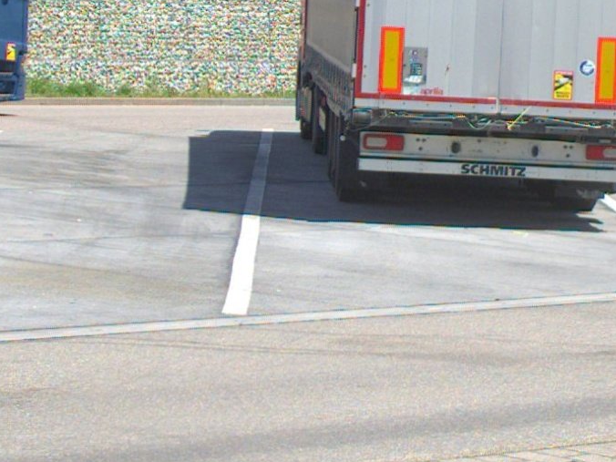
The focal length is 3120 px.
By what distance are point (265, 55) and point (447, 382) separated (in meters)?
40.5

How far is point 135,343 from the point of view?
17.1m

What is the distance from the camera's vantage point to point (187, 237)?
2436 centimetres

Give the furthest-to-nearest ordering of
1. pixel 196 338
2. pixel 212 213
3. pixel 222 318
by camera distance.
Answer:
pixel 212 213 → pixel 222 318 → pixel 196 338

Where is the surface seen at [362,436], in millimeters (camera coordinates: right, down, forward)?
(217, 817, 12496)

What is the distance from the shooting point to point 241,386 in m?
14.8

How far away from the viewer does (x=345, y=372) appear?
15394 millimetres

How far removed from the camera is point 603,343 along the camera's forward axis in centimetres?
1729

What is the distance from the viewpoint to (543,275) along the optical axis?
22.7 meters

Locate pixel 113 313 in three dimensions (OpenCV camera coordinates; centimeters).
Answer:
(-117, 49, 1876)

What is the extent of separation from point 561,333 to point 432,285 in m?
3.55

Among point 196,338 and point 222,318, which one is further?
point 222,318

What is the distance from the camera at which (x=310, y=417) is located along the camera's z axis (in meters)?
13.3

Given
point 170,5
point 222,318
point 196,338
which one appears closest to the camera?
point 196,338

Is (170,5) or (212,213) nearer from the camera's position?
(212,213)

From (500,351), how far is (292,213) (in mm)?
10600

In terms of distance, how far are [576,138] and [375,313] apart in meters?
9.57

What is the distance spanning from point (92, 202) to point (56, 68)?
24.3 metres

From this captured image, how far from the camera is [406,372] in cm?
1542

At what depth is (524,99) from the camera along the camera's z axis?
1048 inches

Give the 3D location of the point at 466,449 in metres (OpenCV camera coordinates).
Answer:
(0.62, 0.85, 12.26)

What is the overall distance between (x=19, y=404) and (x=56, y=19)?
38.4 metres
